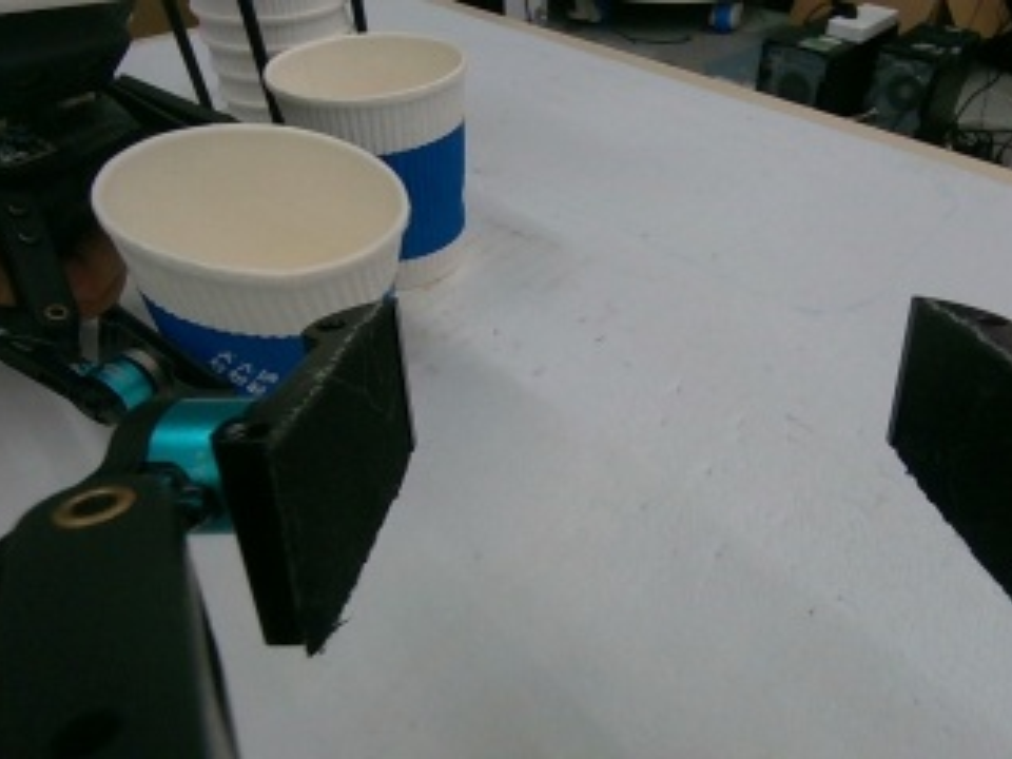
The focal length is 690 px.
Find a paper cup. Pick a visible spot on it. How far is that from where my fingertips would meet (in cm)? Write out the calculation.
Where the fingertips would meet: pixel (651, 418), depth: about 11.2 cm
Paper cup: pixel (251, 213), depth: about 20.8 cm
Ahead = object depth - fingertip depth = 20.8 - 11.2 = 9.6 cm
Right of the fingertips: about -11.4 cm
Down from the fingertips: about -5.7 cm
Straight-line distance = sqrt(ahead^2 + right^2 + down^2) = sqrt(9.6^2 + (-11.4)^2 + (-5.7)^2) = 16.0 cm
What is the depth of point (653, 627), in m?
0.197
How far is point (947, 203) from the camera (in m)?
0.387
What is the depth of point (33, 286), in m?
0.186
